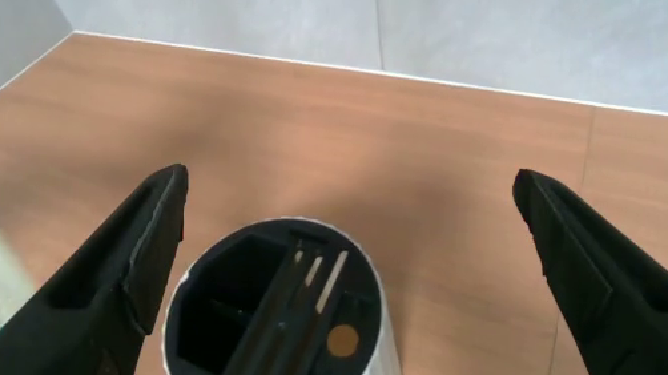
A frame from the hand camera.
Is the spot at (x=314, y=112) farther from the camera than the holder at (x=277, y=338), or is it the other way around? The spot at (x=314, y=112).
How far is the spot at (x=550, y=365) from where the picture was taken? 429 mm.
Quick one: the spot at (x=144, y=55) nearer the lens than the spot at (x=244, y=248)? No.
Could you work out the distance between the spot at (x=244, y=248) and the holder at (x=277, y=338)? 74 mm.
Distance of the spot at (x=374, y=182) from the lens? 618 mm.
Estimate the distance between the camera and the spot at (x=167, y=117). 805 mm.
